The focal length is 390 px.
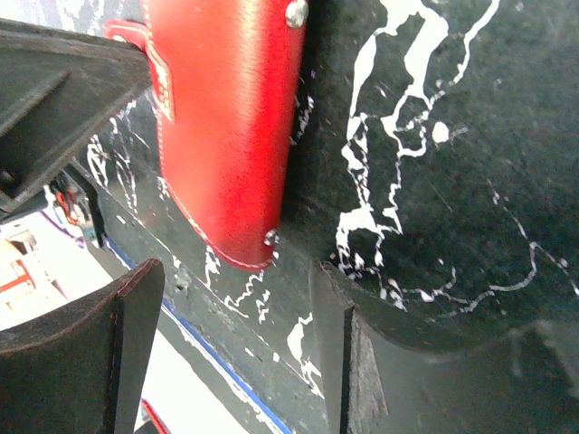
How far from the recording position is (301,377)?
20.1 centimetres

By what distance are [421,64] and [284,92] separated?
3.5cm

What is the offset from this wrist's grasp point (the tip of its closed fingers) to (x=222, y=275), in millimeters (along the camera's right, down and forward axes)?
(-16, 13, 66)

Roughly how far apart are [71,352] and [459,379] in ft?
0.217

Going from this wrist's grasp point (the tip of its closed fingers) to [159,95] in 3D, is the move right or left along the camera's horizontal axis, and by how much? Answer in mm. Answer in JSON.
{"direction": "left", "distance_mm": 29}

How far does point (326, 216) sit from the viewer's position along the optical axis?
140 mm

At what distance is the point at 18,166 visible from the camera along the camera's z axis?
5.64 inches

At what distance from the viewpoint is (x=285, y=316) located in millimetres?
186

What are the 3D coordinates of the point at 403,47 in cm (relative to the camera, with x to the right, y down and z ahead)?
(2.7, -4.1, 9.8)

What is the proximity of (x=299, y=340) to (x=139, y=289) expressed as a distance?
9.5cm

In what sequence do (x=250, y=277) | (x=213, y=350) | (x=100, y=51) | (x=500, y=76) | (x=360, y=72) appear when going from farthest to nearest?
(x=213, y=350), (x=250, y=277), (x=100, y=51), (x=360, y=72), (x=500, y=76)

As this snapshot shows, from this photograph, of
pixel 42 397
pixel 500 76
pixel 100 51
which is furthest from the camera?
pixel 100 51

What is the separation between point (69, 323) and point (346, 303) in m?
0.064

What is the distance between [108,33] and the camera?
0.175m

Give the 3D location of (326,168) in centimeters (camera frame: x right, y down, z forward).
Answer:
(1.2, -1.6, 13.1)

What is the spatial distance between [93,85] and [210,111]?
0.205ft

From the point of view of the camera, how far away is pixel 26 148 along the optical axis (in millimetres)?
143

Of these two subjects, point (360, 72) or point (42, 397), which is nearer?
point (42, 397)

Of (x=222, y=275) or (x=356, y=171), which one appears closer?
(x=356, y=171)

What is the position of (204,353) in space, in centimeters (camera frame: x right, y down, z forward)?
(-6.2, 10.0, 28.0)

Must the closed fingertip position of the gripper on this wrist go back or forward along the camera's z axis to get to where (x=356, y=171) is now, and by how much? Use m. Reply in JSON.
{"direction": "back", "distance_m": 0.025}

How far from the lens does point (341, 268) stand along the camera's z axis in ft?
0.478

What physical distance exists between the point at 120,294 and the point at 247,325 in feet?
0.417

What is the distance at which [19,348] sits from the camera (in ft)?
0.199

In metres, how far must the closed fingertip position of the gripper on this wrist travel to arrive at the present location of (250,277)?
0.047

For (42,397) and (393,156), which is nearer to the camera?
(42,397)

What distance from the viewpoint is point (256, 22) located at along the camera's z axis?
9.5 centimetres
